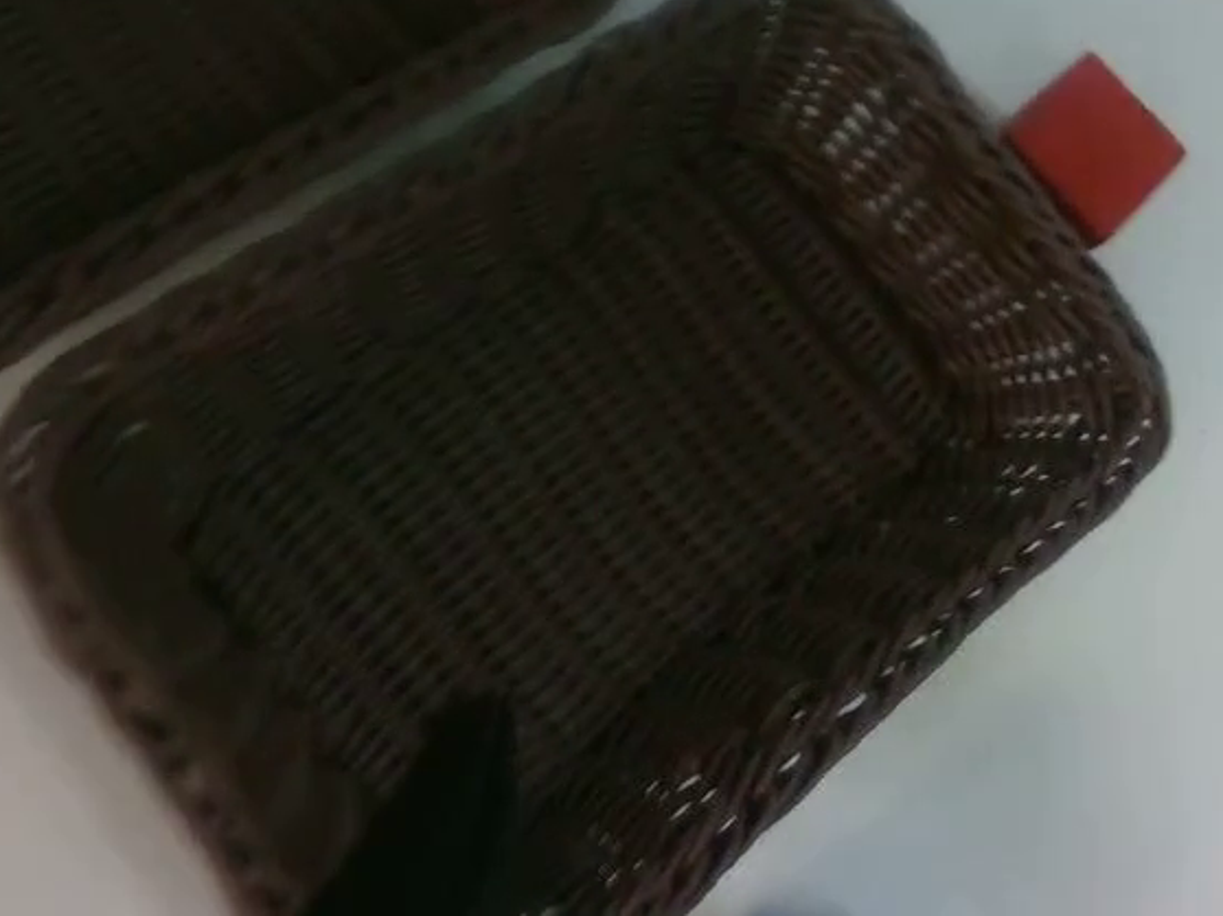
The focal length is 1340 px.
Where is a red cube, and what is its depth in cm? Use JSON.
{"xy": [1088, 136], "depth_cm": 43.1}
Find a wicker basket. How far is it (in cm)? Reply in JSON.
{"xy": [665, 413], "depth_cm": 40.9}
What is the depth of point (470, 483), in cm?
38.8
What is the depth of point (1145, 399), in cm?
39.3
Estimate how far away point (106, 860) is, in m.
0.352
